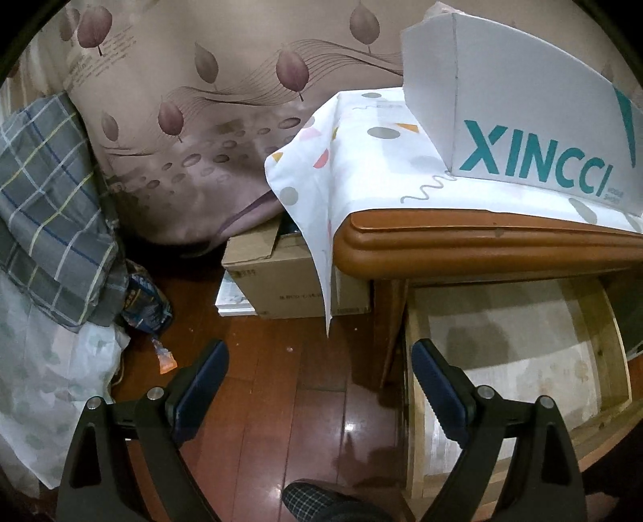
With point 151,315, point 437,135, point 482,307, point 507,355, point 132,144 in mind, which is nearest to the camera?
point 437,135

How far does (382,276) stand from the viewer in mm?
133

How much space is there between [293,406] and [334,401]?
96 mm

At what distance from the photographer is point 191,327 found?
0.69 m

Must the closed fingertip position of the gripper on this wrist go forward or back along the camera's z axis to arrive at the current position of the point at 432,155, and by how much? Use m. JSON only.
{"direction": "forward", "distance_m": 0.034}

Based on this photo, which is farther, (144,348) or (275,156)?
(144,348)

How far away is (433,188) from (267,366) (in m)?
0.57

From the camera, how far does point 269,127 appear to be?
0.42 m

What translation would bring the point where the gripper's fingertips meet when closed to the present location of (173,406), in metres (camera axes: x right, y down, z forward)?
(-0.047, 0.009, -0.069)

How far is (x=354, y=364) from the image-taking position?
21.79 inches

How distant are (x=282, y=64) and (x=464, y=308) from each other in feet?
1.65

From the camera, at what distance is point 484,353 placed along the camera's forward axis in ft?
0.87

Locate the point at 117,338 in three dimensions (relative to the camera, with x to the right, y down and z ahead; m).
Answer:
(-0.662, 0.216, 0.586)

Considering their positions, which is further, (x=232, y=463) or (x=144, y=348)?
(x=144, y=348)

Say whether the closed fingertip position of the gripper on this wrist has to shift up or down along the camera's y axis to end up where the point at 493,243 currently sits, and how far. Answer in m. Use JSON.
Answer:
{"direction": "up", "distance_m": 0.051}

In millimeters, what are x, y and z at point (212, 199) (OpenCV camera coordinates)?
(-262, -178, 544)

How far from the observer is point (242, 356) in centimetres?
61.1

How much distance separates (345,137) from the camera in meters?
0.21

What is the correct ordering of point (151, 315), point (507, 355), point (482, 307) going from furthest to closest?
point (151, 315) > point (482, 307) > point (507, 355)

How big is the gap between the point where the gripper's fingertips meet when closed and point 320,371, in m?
0.47

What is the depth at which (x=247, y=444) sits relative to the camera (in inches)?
18.04

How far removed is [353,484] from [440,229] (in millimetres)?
532

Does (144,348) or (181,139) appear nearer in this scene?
(181,139)

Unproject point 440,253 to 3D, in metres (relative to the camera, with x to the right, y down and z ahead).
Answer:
(0.064, -0.010, 0.121)

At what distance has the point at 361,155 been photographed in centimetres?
17.5

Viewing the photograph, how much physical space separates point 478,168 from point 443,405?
147 millimetres

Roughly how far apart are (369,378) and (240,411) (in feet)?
1.06
